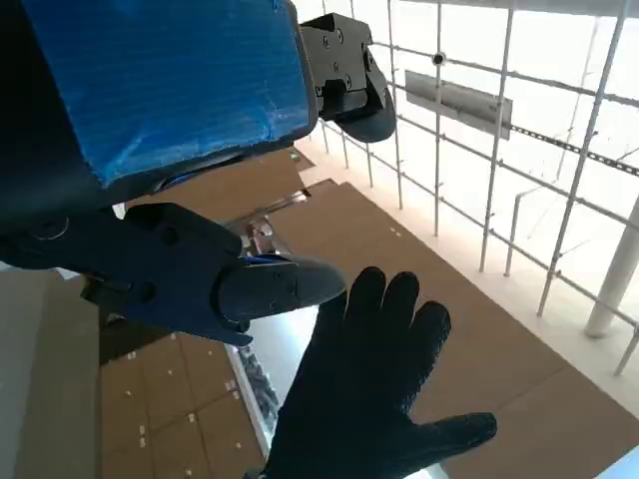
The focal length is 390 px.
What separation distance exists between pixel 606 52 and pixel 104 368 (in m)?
3.653

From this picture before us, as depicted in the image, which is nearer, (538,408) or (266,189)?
(538,408)

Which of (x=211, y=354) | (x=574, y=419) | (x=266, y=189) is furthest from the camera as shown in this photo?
(x=266, y=189)

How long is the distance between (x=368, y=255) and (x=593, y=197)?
5.035ft

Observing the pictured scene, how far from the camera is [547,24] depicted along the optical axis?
2212 millimetres

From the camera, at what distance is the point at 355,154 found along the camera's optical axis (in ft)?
15.005

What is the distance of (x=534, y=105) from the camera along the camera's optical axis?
251.7 cm

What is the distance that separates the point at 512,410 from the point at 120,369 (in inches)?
99.40

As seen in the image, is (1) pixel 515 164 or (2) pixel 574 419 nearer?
(2) pixel 574 419

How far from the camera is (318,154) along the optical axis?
192.60 inches

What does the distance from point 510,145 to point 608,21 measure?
95.6 centimetres

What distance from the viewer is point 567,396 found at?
203.1 centimetres

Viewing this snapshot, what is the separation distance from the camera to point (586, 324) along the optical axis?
256.1 centimetres

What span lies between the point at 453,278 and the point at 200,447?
6.491 ft

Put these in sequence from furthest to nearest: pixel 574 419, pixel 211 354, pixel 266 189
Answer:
pixel 266 189, pixel 211 354, pixel 574 419

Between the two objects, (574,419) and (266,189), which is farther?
(266,189)

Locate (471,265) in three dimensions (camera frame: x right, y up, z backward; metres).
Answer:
(1.244, -0.193, -3.165)

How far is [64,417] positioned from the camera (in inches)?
89.31

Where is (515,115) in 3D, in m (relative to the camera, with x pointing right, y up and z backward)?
(1.357, 0.873, -2.671)

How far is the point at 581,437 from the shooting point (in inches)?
74.04

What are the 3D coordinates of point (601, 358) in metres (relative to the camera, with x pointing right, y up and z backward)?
(1.764, -0.727, -2.413)

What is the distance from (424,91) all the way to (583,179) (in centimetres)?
146.7

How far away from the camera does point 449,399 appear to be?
7.000ft
